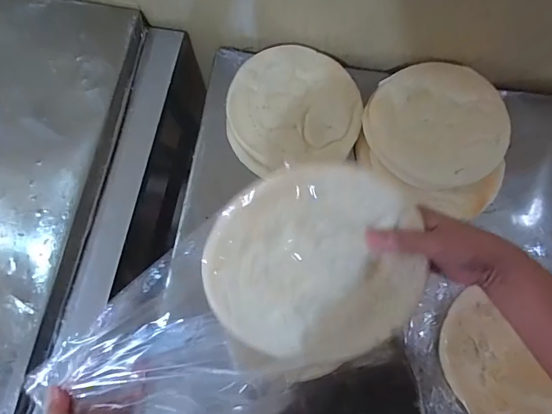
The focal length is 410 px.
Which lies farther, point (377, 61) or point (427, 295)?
point (377, 61)

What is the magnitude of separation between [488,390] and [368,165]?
13.44 inches

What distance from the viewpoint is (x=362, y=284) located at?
385mm

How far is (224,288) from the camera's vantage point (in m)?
0.38

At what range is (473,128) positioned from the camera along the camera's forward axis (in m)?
0.58

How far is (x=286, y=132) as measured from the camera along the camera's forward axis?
618mm

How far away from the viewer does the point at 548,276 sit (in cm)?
34.1

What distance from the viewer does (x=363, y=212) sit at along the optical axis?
14.06 inches

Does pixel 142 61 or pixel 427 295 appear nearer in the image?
pixel 427 295

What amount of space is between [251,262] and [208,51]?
18.92 inches

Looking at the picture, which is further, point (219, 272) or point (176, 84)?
point (176, 84)

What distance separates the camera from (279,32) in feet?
2.13

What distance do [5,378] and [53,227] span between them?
18.9 centimetres

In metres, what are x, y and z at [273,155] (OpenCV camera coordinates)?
(-0.003, -0.078, 0.613)

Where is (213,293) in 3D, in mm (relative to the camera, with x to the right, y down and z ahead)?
(-58, 80, 378)

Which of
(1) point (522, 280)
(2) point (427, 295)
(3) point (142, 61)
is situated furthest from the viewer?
(3) point (142, 61)

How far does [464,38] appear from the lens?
591mm

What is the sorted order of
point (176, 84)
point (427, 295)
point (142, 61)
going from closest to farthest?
point (427, 295) < point (142, 61) < point (176, 84)

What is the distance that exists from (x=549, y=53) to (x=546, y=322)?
466 millimetres

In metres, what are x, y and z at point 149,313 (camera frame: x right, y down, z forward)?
(-0.181, 0.152, 0.583)

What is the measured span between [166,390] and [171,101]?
514mm

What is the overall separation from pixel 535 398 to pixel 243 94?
56.4 centimetres

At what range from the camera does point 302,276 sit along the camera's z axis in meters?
0.38
